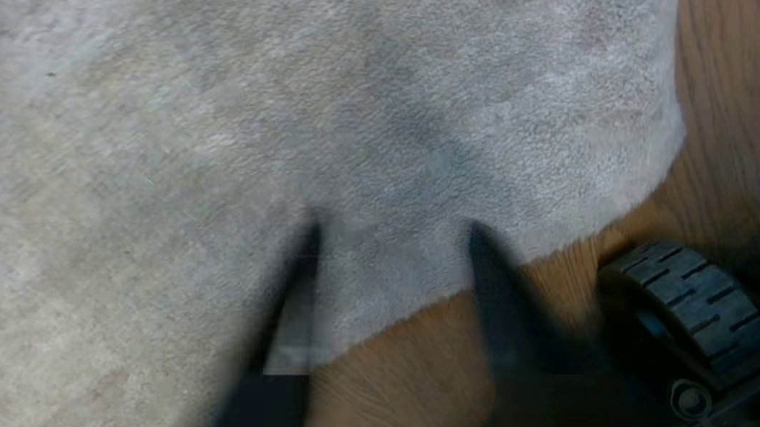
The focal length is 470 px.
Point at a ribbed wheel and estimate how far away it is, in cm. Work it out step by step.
Position in the image: (696, 295)
Edges: (670, 325), (715, 265)
Span in the image = sqrt((715 - 670)^2 + (325 - 265)^2) = 75 px
Actual span ≈ 5.9 cm
Distance = focal length * actual span / span in the image = 470 * 5.9 / 75 = 37.0 cm
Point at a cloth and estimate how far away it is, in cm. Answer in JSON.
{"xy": [133, 124], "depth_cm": 28.0}
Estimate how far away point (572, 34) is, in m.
0.317
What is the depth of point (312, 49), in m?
0.285
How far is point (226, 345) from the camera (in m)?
0.385
